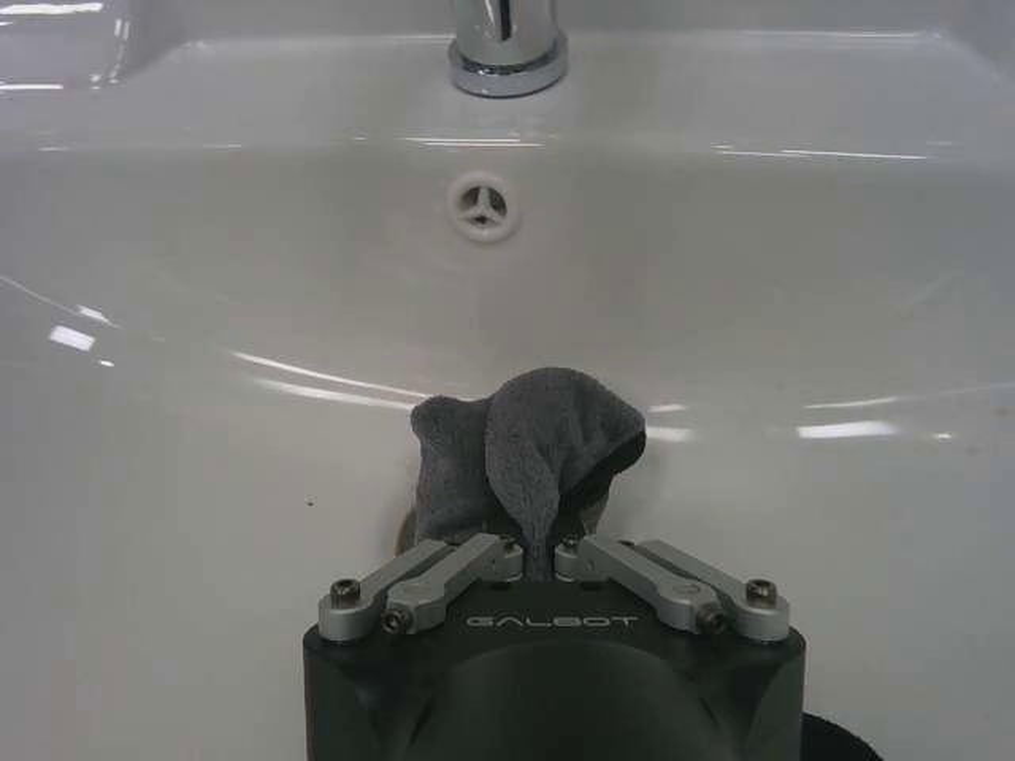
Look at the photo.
Measure the width of the round drain from the image.
A: 0.027 meters
B: 0.039 meters

A: 0.027 meters

Give me the range from the camera to the white washbasin.
A: 0.116 meters
B: 0.225 meters
C: 0.059 meters

B: 0.225 meters

Distance, the white washbasin at column 763, row 238 to the round drain at column 484, row 214?
A: 0.353 meters
B: 0.104 meters
C: 0.192 meters
D: 0.649 meters

B: 0.104 meters

What's the camera's distance to the dark grey towel at column 530, row 455?
A: 0.185 meters
B: 0.334 meters

A: 0.185 meters

